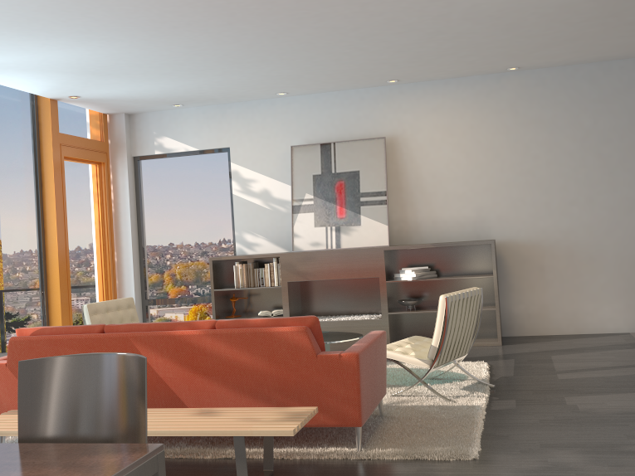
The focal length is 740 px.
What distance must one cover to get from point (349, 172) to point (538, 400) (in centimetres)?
423

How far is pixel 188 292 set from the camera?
9858 millimetres

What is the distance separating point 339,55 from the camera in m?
7.38

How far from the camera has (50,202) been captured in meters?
8.63

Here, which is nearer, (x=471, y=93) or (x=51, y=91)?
(x=51, y=91)

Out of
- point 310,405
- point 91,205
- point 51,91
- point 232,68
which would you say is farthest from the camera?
point 91,205

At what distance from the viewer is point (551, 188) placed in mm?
8590

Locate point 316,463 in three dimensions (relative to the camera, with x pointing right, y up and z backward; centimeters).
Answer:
(0, -132, -436)

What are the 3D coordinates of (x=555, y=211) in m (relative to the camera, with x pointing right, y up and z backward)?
(2.80, 0.32, -8.58)

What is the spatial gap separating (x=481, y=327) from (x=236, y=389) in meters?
4.82

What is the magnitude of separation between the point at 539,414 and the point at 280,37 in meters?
3.87

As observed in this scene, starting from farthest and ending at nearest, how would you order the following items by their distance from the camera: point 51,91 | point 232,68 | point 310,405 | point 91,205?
point 91,205, point 51,91, point 232,68, point 310,405

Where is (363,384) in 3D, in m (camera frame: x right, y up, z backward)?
(0.27, -0.87, -4.40)

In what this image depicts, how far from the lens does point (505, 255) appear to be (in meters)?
8.74

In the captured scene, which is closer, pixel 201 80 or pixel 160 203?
pixel 201 80

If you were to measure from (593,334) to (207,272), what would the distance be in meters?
4.86

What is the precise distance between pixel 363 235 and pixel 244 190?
1767 mm

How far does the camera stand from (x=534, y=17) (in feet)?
21.1

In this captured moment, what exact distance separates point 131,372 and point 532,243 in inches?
273

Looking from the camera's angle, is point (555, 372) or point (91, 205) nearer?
point (555, 372)

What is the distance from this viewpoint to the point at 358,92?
30.0 ft

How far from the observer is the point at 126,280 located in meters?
9.86

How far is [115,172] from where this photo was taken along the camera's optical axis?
987 cm
